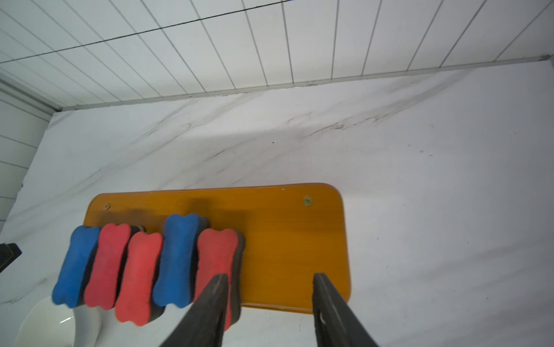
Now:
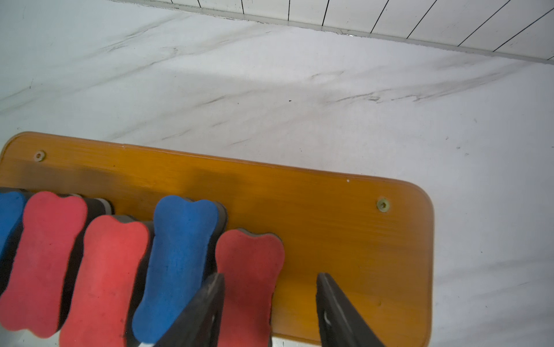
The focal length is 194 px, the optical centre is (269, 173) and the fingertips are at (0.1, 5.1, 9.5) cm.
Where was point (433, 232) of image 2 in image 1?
[343, 214]
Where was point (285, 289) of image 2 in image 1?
[248, 268]
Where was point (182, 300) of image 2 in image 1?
[180, 275]
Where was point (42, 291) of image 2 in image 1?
[106, 281]
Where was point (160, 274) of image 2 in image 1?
[168, 261]
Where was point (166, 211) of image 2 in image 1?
[170, 224]
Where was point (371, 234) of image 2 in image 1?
[301, 222]
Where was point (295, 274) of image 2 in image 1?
[254, 257]
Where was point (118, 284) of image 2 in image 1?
[145, 270]
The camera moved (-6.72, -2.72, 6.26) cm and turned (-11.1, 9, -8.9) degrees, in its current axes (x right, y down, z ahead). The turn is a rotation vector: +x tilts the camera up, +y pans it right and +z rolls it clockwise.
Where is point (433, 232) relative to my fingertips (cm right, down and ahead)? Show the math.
Same point in image 1: (343, 214)
Lens distortion: small
Corrected for the turn = (343, 214) rotated by (11.1, -9, 8.9) degrees = (305, 183)
Parallax in x = 305 − 433 = -128 px
Pixels from centre = 305 − 269 = 36 px
Depth = (focal length × move right − pixels from centre × move ahead) ÷ parallax = (194 × (-6.72) − 36 × 6.26) ÷ (-128) = (-1303.68 − 225.36) ÷ (-128) = -1529.04 ÷ (-128) = 11.9 cm
Right of the camera ≈ 10.1 cm
Down from the camera ≈ 3.4 cm
Offset = (right, down, depth) − fingertips = (10.1, 3.4, 11.9) − (0.1, 5.1, 9.5) = (10.0, -1.7, 2.4) cm
If I closed now, would that point be between the fingertips? no
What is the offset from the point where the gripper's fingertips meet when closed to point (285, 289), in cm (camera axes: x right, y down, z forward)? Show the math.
Same point in image 1: (248, 268)
Lens distortion: small
Corrected for the turn = (248, 268) rotated by (11.1, -9, 8.9) degrees = (208, 221)
Parallax in x = 208 − 285 = -77 px
Pixels from centre = 208 − 269 = -61 px
Depth = (focal length × move right − pixels from centre × move ahead) ÷ parallax = (194 × (-6.72) − (-61) × 6.26) ÷ (-77) = (-1303.68 − (-381.86)) ÷ (-77) = -921.82 ÷ (-77) = 12.0 cm
Right of the camera ≈ 1.0 cm
Down from the camera ≈ 6.7 cm
Offset = (right, down, depth) − fingertips = (1.0, 6.7, 12.0) − (0.1, 5.1, 9.5) = (0.9, 1.6, 2.5) cm
If I closed now, would that point be between the fingertips? no
